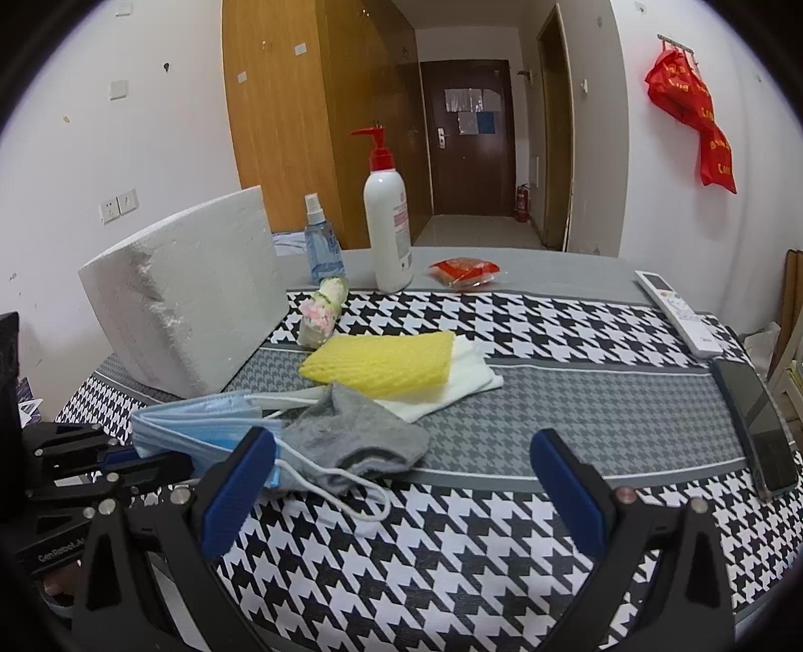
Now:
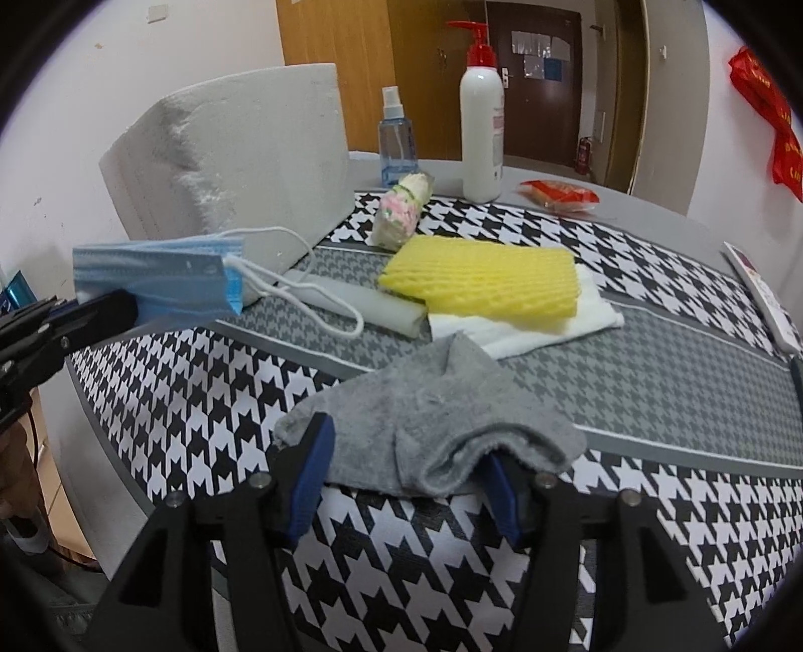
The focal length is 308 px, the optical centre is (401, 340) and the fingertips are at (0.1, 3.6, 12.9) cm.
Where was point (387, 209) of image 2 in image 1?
[307, 317]
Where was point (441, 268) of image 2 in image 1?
[343, 359]
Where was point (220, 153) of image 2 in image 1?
[175, 286]
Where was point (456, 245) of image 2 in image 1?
[359, 341]
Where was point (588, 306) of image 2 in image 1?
[466, 374]
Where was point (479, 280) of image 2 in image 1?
[370, 365]
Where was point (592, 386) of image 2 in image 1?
[467, 441]
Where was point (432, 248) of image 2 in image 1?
[340, 345]
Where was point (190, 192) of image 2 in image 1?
[158, 318]
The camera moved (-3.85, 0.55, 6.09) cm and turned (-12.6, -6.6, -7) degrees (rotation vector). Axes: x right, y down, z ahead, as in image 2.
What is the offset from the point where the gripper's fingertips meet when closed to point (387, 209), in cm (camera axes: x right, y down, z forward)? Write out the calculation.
Match in image 1: (307, 317)
Lens distortion: too large to triangulate
Depth ≈ 21.2 cm
Right of the camera ≈ -1.1 cm
Down from the camera ≈ -9.6 cm
From the fingertips = (right, down, depth) − fingertips = (-1.1, -9.6, 21.2) − (0.1, 3.6, 12.9) = (-1.2, -13.2, 8.3) cm
Between the fingers? no
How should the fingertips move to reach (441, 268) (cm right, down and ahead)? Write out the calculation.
Match in image 1: (343, 359)
Lens distortion: small
With the camera's turn undone = (343, 359) rotated by (12.6, 6.6, 7) degrees = (381, 286)
Shift in x = 381 − 441 = -60 px
Pixels from centre = 381 − 401 = -20 px
Depth = (focal length × move right − pixels from centre × move ahead) ÷ shift = (308 × (-3.85) − (-20) × 6.09) ÷ (-60) = (-1185.8 − (-121.8)) ÷ (-60) = -1064 ÷ (-60) = 17.7 cm
Right of the camera ≈ 2.4 cm
Down from the camera ≈ -4.3 cm
From the fingertips = (right, down, depth) − fingertips = (2.4, -4.3, 17.7) − (0.1, 3.6, 12.9) = (2.3, -7.9, 4.8) cm
Between the fingers? no
